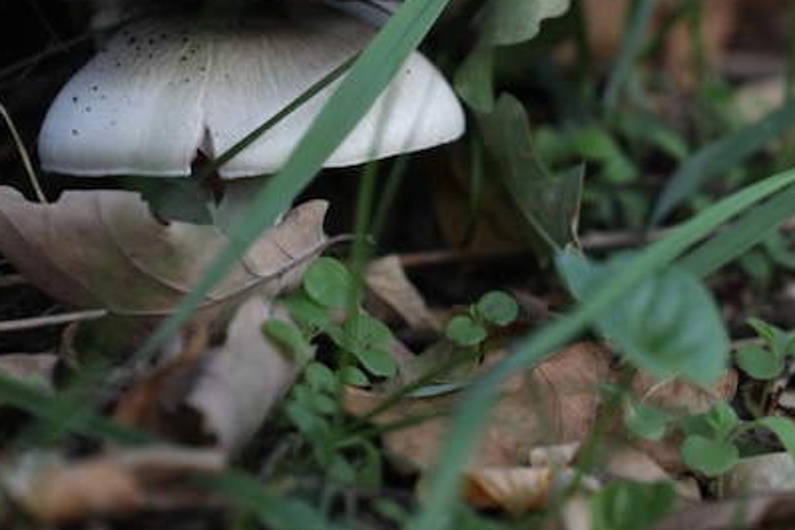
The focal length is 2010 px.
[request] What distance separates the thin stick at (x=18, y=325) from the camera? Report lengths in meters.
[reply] The thin stick at (x=18, y=325) is at a depth of 0.285 m.
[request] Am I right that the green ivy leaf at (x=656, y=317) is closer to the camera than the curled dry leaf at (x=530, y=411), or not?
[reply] yes
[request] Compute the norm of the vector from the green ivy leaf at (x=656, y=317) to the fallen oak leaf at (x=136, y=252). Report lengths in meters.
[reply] The estimated distance from the fallen oak leaf at (x=136, y=252) to the green ivy leaf at (x=656, y=317) is 0.080 m.
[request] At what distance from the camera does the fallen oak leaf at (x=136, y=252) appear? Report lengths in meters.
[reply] The fallen oak leaf at (x=136, y=252) is at a depth of 0.288 m.
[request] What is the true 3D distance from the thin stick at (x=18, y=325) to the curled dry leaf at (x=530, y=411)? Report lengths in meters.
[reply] The distance separating the thin stick at (x=18, y=325) and the curled dry leaf at (x=530, y=411) is roughly 0.075 m.
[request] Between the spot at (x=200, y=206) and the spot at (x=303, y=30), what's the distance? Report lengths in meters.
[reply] The distance from the spot at (x=200, y=206) to the spot at (x=303, y=30) is 0.037 m.
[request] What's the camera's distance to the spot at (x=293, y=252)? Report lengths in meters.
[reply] The spot at (x=293, y=252) appears at a camera distance of 0.305 m.
